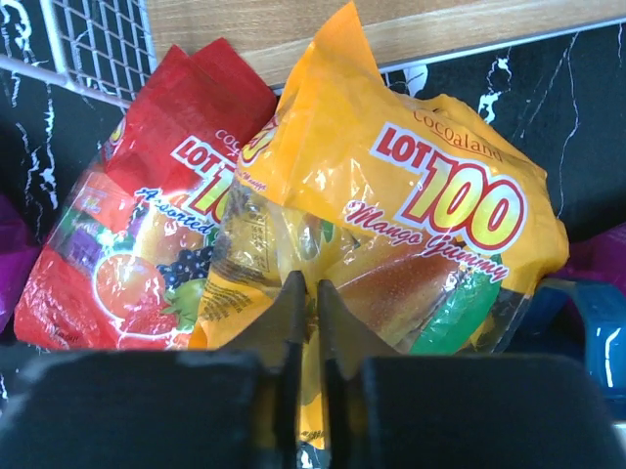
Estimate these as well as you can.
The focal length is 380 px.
How far back from the lens is pixel (567, 211)?
Answer:
approx. 20.9 cm
distance camera pixel (104, 306)
Answer:
approx. 19.4 cm
From where this photo was taken, how far away is pixel (24, 236)?
Answer:
approx. 21.7 cm
From the camera, how far is pixel (375, 101)?
Answer:
approx. 13.0 cm
Which sits closer to the camera, pixel (404, 412) or pixel (380, 239), in this frame?
Answer:
pixel (404, 412)
In this picture, how far from the camera is pixel (373, 158)?
Answer:
approx. 13.0 cm
